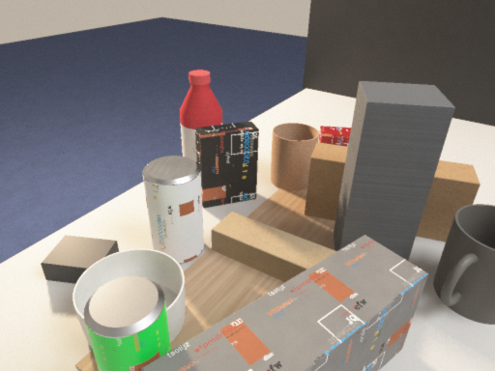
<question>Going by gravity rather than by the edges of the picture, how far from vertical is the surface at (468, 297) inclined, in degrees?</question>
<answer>2°</answer>
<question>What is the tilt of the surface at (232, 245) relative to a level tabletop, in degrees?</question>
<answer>90°</answer>
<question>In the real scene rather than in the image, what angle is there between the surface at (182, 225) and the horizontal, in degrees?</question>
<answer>90°</answer>
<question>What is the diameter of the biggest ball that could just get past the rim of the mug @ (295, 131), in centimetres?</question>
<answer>7.1 centimetres</answer>
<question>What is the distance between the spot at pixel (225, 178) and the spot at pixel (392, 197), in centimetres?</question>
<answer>24.5 centimetres</answer>
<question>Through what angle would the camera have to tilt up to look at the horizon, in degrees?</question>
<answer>31°</answer>
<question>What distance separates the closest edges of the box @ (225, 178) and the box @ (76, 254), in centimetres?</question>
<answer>14.6 centimetres</answer>
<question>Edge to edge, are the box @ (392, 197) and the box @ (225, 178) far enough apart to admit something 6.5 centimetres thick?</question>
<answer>Yes</answer>
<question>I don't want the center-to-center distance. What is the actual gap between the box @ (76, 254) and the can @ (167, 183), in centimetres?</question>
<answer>4.1 centimetres</answer>
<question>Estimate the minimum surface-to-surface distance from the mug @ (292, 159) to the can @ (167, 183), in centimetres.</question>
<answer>17.5 centimetres</answer>
